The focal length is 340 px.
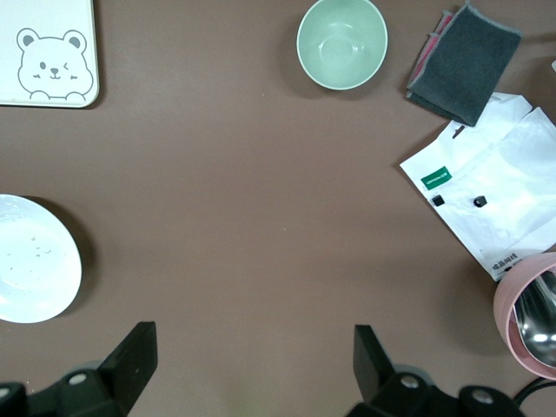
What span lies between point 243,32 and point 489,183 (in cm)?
44.6

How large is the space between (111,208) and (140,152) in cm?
10.9

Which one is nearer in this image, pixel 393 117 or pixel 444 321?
pixel 393 117

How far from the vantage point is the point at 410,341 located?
23.43 inches

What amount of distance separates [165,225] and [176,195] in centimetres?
5.5

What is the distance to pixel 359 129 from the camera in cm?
52.0

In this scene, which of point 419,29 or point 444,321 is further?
point 444,321

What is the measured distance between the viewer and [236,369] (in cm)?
61.7

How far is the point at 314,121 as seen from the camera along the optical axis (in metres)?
0.52

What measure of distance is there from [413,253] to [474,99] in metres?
0.25

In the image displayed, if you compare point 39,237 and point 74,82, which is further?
point 39,237

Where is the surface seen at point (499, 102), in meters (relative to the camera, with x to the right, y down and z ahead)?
(0.330, -0.161, 0.501)

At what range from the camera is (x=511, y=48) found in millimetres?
476

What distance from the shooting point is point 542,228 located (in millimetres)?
541

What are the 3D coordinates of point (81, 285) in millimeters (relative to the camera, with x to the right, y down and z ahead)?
(-353, 134, 591)

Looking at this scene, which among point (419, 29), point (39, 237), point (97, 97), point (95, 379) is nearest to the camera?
point (95, 379)

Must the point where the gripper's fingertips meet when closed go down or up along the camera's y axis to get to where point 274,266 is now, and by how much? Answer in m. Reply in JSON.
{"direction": "down", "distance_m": 0.036}

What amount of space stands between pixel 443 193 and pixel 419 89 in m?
0.17

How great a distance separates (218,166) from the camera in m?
0.54

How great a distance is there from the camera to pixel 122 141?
53.4cm

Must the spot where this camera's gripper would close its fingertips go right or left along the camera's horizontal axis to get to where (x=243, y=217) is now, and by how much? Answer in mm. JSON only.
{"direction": "left", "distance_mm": 49}

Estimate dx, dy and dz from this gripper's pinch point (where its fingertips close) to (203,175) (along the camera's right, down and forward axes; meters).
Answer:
(-0.112, -0.116, 0.378)

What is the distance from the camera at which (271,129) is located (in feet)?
1.72

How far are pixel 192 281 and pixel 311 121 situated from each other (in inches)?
13.17

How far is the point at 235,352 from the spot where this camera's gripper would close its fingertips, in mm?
493

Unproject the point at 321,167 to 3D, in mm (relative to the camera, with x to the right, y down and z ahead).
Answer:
(66, -68, 534)

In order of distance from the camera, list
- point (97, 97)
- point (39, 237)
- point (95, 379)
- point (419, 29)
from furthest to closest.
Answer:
point (39, 237)
point (97, 97)
point (419, 29)
point (95, 379)
